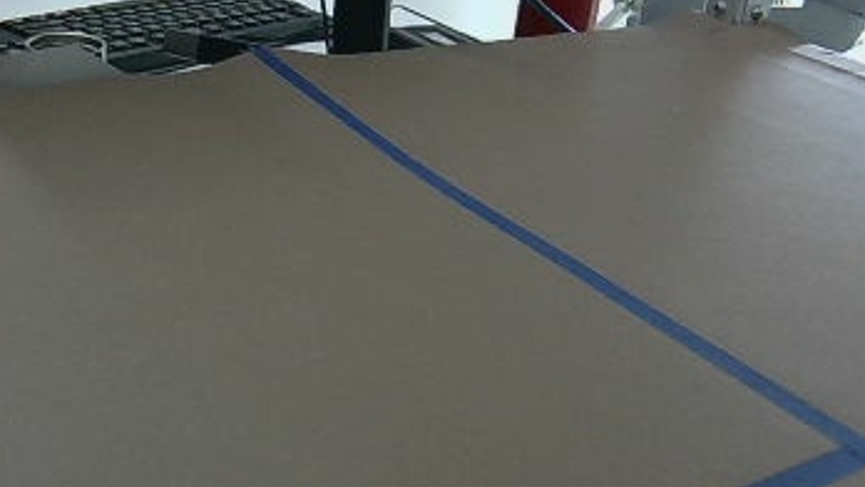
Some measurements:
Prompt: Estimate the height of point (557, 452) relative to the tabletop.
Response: 0.000 meters

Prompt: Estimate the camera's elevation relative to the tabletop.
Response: 0.196 meters

